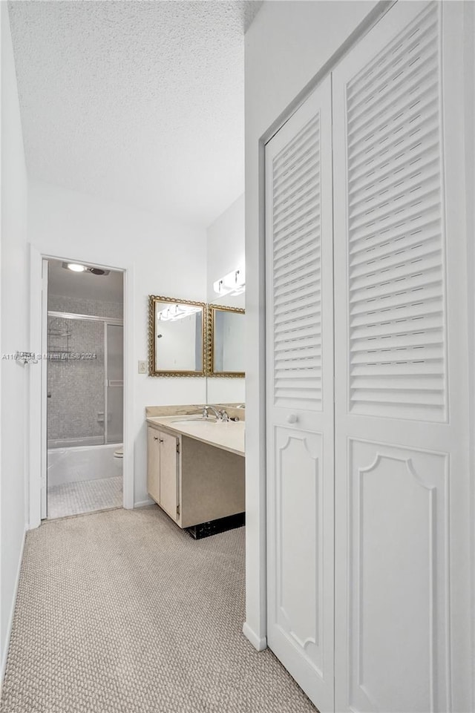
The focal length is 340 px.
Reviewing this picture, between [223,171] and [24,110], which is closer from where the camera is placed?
[24,110]

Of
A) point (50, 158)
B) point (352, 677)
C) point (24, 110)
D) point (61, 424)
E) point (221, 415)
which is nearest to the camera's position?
point (352, 677)

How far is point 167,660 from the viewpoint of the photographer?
50.7 inches

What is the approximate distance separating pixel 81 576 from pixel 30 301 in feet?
6.05

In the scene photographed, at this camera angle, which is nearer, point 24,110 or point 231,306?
point 24,110

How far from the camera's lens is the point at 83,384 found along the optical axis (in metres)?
4.96

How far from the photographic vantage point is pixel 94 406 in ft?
16.5

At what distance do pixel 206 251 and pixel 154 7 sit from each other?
1.99m

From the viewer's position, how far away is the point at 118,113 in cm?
190

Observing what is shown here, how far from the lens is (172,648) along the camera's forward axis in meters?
1.34

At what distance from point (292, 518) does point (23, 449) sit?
6.35ft

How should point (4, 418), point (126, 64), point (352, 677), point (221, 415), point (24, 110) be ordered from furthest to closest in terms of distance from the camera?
point (221, 415) → point (24, 110) → point (126, 64) → point (4, 418) → point (352, 677)

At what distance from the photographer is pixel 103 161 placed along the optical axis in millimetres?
2314

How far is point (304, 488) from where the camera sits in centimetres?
113

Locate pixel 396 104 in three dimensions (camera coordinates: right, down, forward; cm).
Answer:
(39, -61, 83)

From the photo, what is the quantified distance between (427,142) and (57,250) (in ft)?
8.46

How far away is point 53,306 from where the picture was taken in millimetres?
4797

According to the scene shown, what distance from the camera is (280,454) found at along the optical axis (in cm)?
127

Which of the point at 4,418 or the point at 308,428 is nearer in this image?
the point at 308,428

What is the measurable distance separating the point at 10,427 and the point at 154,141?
1833 mm

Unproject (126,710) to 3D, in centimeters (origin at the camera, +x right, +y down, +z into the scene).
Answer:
(-36, 114, 110)

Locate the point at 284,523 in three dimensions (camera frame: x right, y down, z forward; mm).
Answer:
(172, 609, 1237)

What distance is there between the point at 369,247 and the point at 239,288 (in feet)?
6.57
